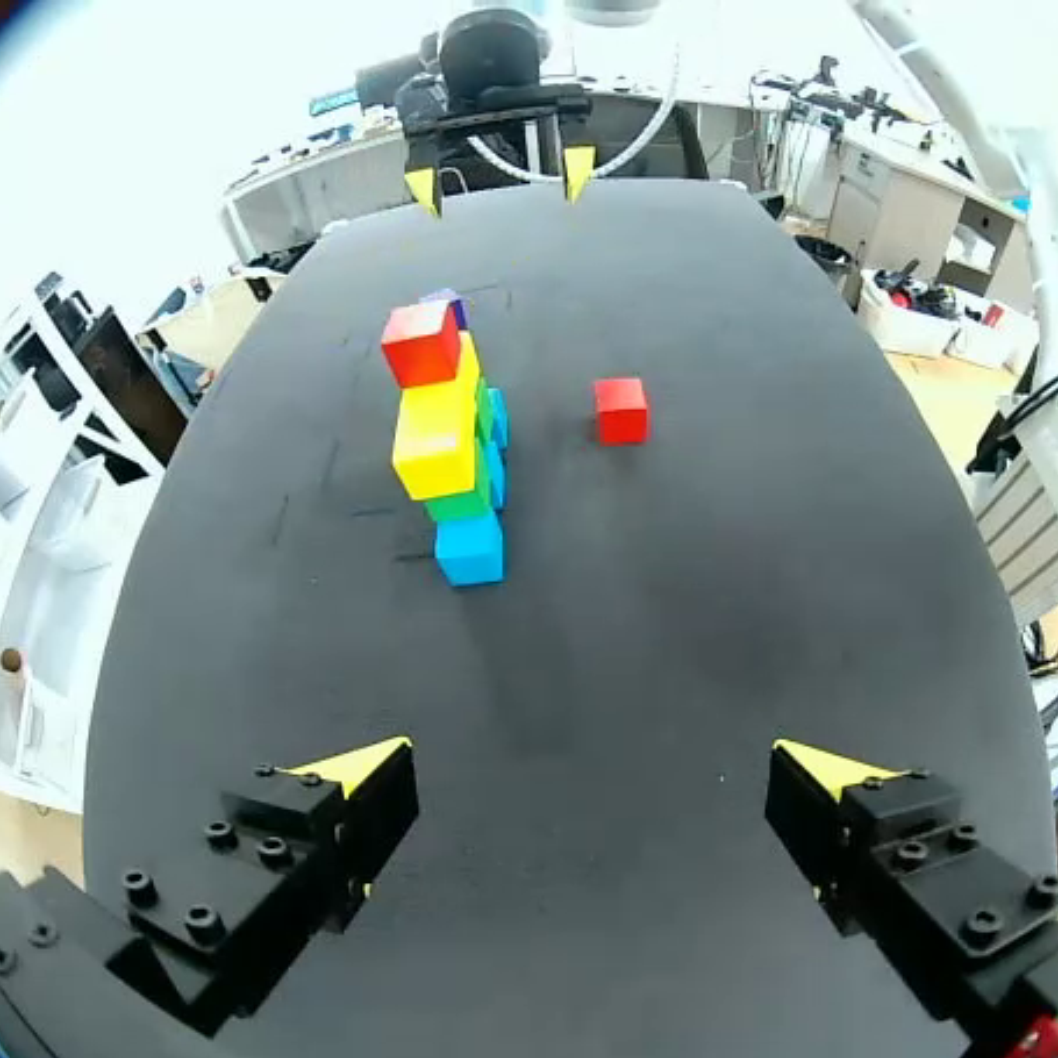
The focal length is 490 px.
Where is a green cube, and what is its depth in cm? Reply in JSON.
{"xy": [470, 501], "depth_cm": 23.1}
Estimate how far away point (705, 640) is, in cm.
24.4
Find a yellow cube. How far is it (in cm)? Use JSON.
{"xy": [431, 447], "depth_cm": 19.6}
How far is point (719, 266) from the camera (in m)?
0.432
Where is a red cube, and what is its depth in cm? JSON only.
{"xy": [622, 405], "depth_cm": 28.5}
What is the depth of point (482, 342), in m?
0.373
